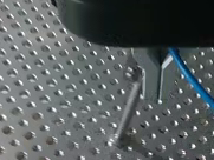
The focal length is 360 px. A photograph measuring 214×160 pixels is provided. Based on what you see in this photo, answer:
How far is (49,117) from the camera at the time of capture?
1.132 ft

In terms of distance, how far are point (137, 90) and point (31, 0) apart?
0.21m

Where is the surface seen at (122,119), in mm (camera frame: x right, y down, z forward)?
(13, 34, 308)

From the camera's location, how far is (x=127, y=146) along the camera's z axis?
0.34 meters

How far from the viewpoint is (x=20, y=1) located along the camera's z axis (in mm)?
420

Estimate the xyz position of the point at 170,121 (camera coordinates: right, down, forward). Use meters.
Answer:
(0.064, 0.042, 0.359)

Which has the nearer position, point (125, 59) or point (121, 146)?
point (121, 146)

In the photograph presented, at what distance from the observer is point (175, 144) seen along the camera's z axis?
1.133 feet

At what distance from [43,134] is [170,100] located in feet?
0.44

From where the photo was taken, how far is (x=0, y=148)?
0.33 metres

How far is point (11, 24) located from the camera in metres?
0.40

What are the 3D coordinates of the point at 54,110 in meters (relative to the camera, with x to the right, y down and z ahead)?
(-0.050, 0.029, 0.351)

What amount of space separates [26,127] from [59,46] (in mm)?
101

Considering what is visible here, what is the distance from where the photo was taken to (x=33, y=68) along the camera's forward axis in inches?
14.68

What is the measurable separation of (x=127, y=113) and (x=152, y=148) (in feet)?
0.20

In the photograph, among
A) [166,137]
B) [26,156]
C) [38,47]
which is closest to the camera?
[26,156]

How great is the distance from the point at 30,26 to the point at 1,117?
0.369 feet

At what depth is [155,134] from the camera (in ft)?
1.14

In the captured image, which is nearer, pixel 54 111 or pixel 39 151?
pixel 39 151

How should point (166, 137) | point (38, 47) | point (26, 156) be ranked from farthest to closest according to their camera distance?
point (38, 47) → point (166, 137) → point (26, 156)

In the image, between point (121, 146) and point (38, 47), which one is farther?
point (38, 47)

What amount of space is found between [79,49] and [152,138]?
0.407ft

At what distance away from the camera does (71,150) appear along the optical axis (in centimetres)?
33.1
